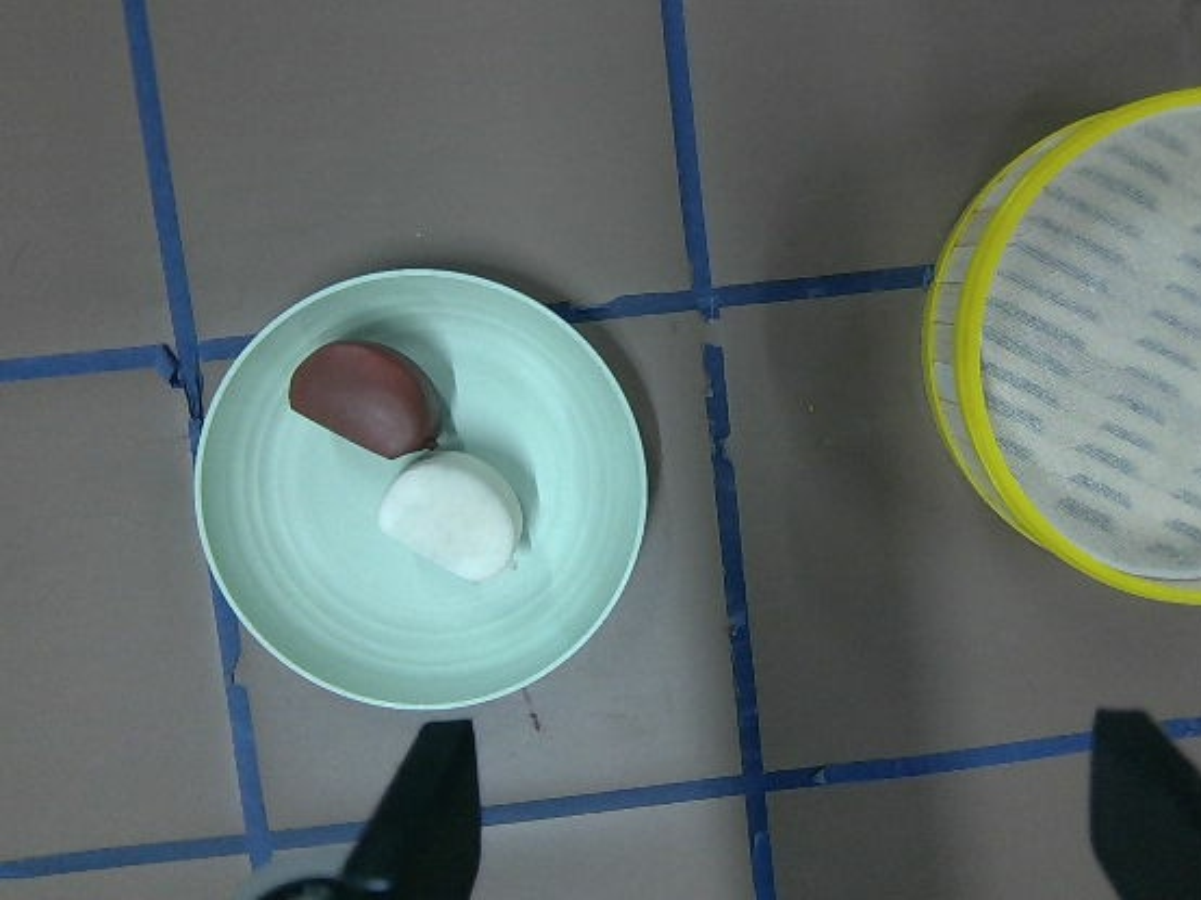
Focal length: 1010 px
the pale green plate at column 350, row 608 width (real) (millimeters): 201
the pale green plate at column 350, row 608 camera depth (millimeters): 476
